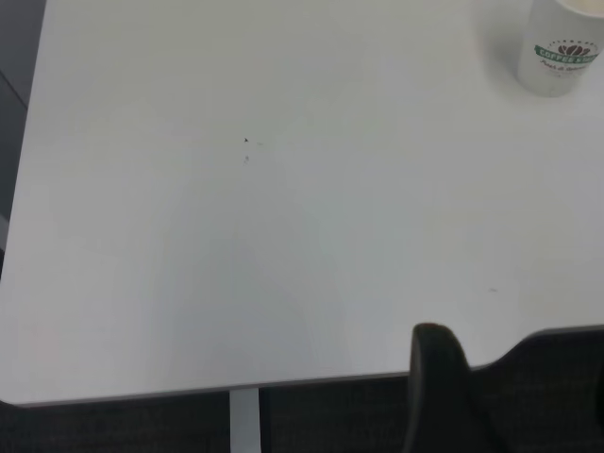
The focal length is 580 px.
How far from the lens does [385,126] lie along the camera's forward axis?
59.3cm

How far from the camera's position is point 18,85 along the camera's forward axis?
46.90 inches

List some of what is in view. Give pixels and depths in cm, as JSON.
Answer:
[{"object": "cup", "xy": [559, 56], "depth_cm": 55.9}]

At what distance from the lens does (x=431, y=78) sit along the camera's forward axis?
61.7cm

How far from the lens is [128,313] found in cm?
51.4

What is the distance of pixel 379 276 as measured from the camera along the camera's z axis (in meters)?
0.523

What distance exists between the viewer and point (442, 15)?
65.3cm

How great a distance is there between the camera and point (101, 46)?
25.59 inches

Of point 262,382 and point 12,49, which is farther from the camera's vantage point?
point 12,49

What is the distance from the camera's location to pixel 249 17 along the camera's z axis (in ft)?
2.168

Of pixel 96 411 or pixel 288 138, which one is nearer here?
pixel 288 138

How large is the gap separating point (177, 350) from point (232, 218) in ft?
0.437

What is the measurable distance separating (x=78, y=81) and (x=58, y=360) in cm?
30.5

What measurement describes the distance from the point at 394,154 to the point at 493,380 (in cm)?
110.0

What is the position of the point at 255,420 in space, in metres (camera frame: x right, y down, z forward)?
(-0.134, 0.471, 1.461)

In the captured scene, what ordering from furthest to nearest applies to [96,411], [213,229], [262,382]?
1. [96,411]
2. [213,229]
3. [262,382]

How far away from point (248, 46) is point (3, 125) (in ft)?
2.580

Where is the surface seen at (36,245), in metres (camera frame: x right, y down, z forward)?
(-0.254, 0.012, 0.545)
